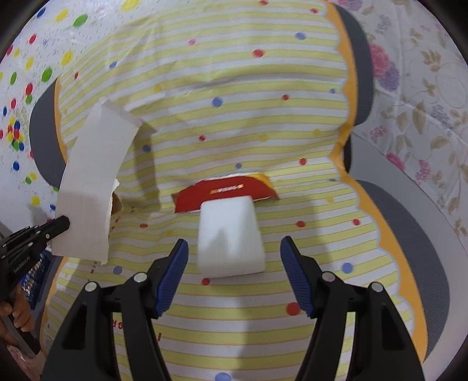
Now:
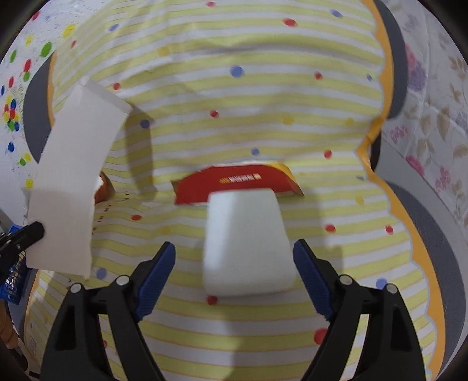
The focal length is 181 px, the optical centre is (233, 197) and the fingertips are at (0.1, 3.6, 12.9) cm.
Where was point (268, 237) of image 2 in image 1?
[246, 232]
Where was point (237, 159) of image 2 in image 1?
[224, 173]
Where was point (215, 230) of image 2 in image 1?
[206, 229]
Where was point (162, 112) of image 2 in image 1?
[160, 139]
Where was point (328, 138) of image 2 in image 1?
[300, 149]
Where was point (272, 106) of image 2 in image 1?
[248, 128]
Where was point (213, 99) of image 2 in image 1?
[200, 126]
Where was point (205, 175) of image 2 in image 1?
[198, 188]
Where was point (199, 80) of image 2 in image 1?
[187, 111]
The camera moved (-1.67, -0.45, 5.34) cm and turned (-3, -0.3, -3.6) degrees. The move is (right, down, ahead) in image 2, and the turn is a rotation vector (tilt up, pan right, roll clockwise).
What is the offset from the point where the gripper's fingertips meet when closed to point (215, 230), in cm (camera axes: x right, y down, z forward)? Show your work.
In image 1: (206, 229)
Lens distortion: small
Corrected for the turn = (206, 229) rotated by (3, 0.3, 3.6) degrees = (206, 218)
Disparity in y = 218 - 230 = -12 px
Pixels from centre = 218 - 197 = 21 px
Depth = (focal length × move down - pixels from centre × move ahead) / disparity = (181 × (-0.45) - 21 × 5.34) / (-12) = (-81.45 - 112.14) / (-12) = -193.59 / (-12) = 16.1 cm
Right of the camera = (x - centre x) × depth / focal length = (215 - 233) × 16.1 / 181 = -1.6 cm
Down from the camera = (y - centre y) × depth / focal length = (230 - 197) × 16.1 / 181 = 2.9 cm
Offset = (right, down, depth) - fingertips = (-1.6, 2.9, 16.1) - (0.1, 3.6, 12.9) = (-1.7, -0.7, 3.2) cm
Between the fingers? no
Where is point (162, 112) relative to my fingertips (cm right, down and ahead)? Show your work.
In image 1: (160, 139)
Lens distortion: too large to triangulate
Estimated depth ≈ 19.8 cm
Right of the camera ≈ -8.9 cm
Down from the camera ≈ -10.7 cm
Offset = (right, down, depth) - fingertips = (-8.9, -10.7, 19.8) - (0.1, 3.6, 12.9) = (-9.0, -14.3, 6.9) cm
Between the fingers? no
